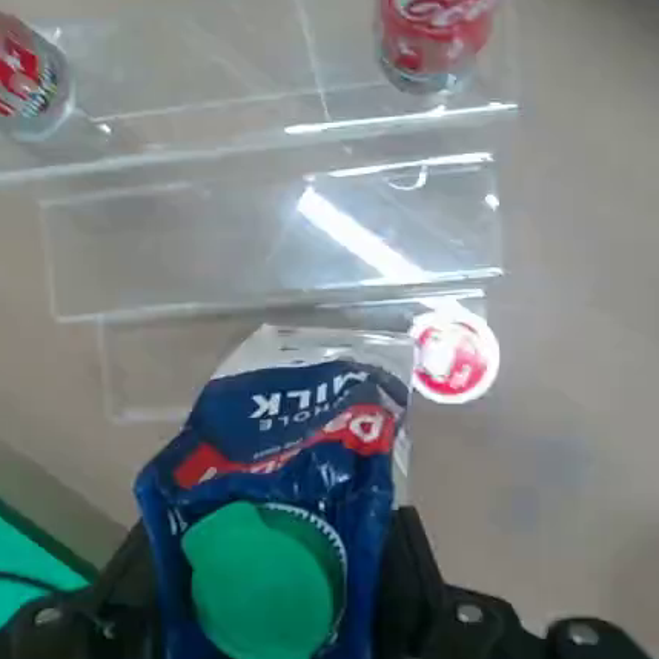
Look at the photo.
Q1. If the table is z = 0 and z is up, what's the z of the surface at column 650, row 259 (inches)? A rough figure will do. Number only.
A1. 0

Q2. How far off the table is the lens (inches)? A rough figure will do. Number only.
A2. 18

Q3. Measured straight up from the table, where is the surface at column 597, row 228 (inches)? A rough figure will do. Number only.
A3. 0

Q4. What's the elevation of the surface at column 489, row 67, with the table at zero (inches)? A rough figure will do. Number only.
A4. 6

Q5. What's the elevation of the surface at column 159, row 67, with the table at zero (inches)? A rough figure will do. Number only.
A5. 6

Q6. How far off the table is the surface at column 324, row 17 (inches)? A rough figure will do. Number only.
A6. 6

